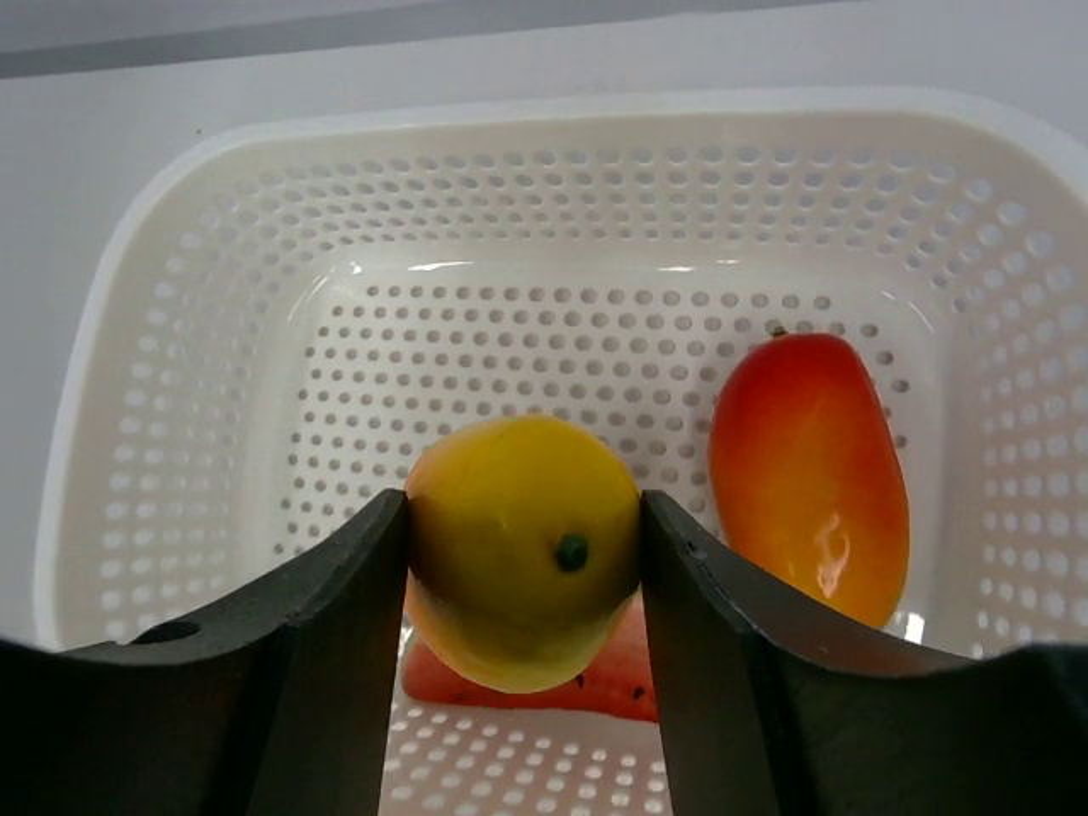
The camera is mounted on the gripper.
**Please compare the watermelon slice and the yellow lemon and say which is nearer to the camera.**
the yellow lemon

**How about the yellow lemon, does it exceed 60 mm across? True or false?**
false

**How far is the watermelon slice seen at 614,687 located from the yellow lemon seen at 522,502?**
147 mm

